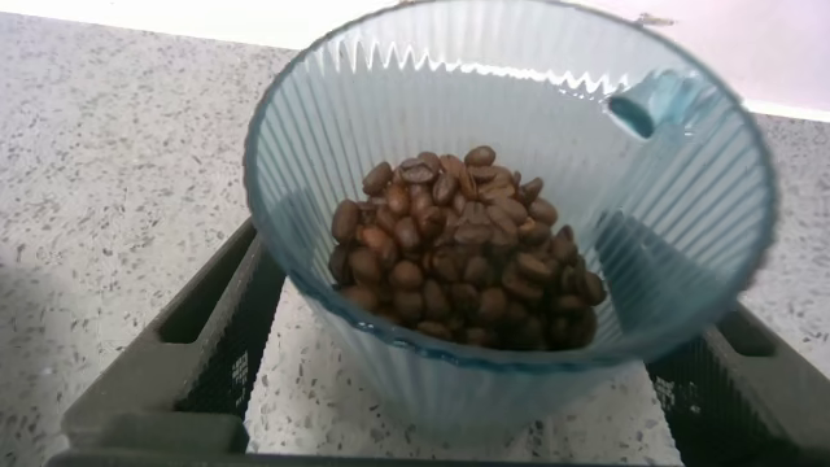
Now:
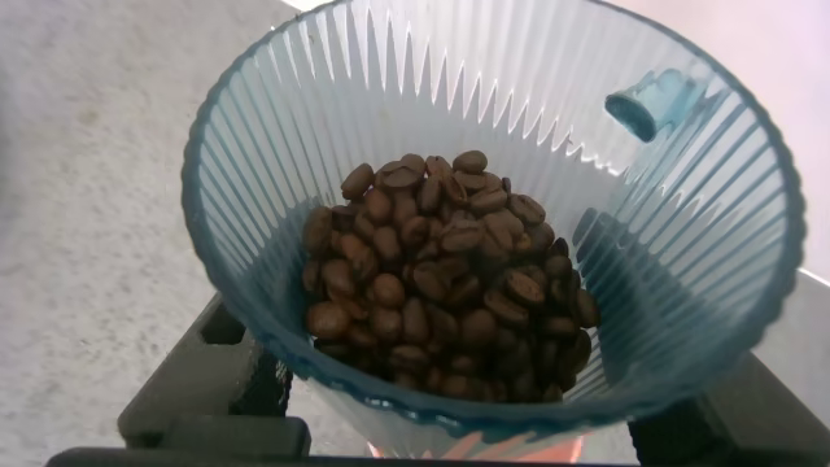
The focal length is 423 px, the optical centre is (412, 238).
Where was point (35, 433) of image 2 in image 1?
out of view
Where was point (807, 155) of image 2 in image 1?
out of view
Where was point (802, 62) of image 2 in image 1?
out of view
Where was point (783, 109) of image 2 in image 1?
out of view
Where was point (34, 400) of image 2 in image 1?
out of view
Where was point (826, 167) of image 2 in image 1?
out of view
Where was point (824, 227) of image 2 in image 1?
out of view
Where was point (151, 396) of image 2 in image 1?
on the gripper
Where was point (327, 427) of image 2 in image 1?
out of view
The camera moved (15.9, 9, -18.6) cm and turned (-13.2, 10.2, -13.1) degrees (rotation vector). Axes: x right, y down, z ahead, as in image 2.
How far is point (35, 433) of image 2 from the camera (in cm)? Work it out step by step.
Match in image 1: out of view, so can't triangulate
Estimated depth ≈ 25.4 cm
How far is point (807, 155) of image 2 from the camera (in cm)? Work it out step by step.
Match in image 1: out of view, so can't triangulate
Estimated depth ≈ 35.8 cm
